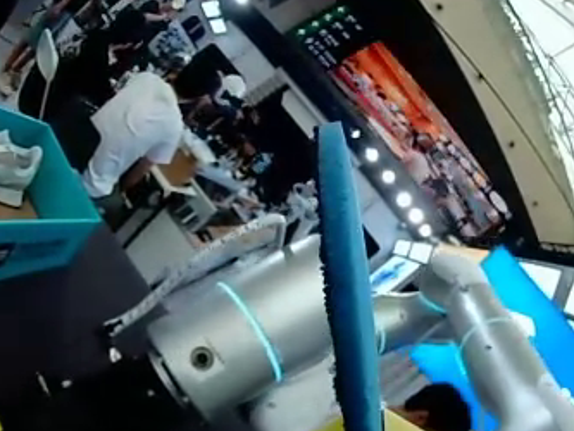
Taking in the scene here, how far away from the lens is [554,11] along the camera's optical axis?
3.769 m

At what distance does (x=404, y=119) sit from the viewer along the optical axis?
6.542 meters

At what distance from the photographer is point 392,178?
6912mm

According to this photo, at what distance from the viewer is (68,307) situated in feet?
2.019

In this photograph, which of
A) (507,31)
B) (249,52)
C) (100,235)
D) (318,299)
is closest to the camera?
(318,299)

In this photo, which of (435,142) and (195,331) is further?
(435,142)

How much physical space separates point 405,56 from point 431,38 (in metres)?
0.837

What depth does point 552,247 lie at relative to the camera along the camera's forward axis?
5.352 metres

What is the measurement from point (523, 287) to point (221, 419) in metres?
1.318

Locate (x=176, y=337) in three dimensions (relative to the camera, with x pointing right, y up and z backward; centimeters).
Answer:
(-8.4, -8.4, -24.8)

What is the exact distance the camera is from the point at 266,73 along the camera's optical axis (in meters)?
6.982

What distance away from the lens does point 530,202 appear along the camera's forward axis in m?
5.638

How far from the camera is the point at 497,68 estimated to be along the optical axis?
514.7cm

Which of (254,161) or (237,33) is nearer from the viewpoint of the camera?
(254,161)

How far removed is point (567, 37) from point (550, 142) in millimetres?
1964

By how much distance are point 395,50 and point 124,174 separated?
6.370 meters

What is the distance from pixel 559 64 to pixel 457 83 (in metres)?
1.946

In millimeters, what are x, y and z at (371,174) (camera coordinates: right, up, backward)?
(1635, 816, -7050)

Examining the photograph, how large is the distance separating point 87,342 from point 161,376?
1.572 feet

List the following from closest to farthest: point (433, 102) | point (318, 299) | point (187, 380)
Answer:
1. point (187, 380)
2. point (318, 299)
3. point (433, 102)

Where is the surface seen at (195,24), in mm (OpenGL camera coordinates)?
(-2131, 4036, -6870)

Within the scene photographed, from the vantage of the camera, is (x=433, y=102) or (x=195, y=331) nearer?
(x=195, y=331)

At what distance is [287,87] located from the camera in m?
6.943
